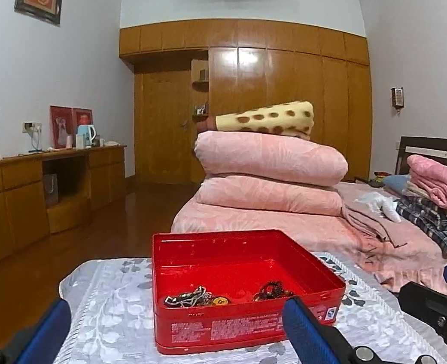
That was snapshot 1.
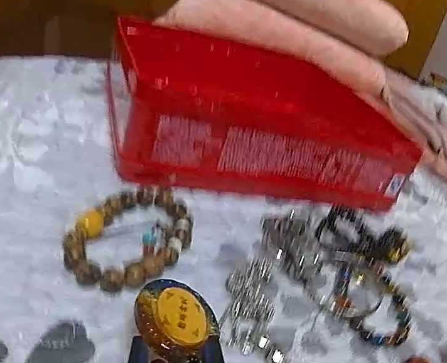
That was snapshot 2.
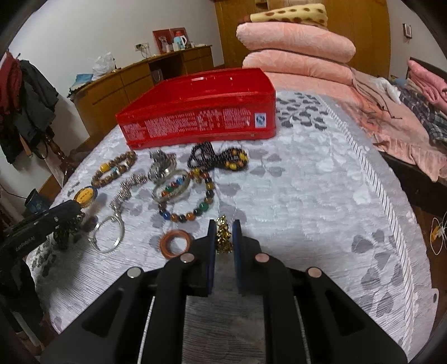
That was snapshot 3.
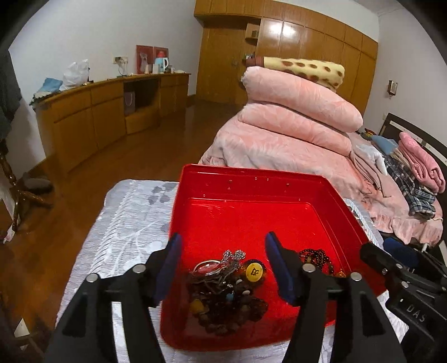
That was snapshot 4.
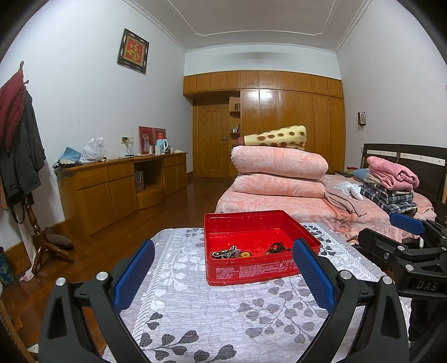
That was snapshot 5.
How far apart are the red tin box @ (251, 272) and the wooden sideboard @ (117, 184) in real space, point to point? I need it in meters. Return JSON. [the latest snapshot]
{"estimate_m": 1.6}
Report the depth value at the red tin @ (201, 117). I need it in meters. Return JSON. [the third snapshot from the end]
{"estimate_m": 0.2}
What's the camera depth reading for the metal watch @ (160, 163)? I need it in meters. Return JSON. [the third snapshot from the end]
{"estimate_m": 0.2}
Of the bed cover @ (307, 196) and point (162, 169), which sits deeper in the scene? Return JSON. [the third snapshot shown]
{"estimate": "point (162, 169)"}
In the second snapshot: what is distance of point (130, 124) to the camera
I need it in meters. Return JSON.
{"estimate_m": 0.2}
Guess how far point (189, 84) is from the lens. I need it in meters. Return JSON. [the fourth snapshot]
{"estimate_m": 3.1}
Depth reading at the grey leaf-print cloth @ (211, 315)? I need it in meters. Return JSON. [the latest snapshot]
{"estimate_m": 0.2}
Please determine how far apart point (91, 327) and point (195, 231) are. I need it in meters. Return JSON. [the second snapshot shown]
{"estimate_m": 0.1}
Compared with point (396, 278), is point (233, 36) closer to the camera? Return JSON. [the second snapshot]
{"estimate": false}
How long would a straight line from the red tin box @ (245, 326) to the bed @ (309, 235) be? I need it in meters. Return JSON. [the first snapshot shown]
{"estimate_m": 0.7}
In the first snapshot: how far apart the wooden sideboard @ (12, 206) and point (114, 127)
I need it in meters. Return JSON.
{"estimate_m": 2.4}
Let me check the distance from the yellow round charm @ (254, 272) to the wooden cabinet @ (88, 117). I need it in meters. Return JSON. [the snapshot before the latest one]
{"estimate_m": 1.5}
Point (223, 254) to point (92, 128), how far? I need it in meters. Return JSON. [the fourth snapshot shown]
{"estimate_m": 1.5}
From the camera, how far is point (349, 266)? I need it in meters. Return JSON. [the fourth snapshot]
{"estimate_m": 0.2}
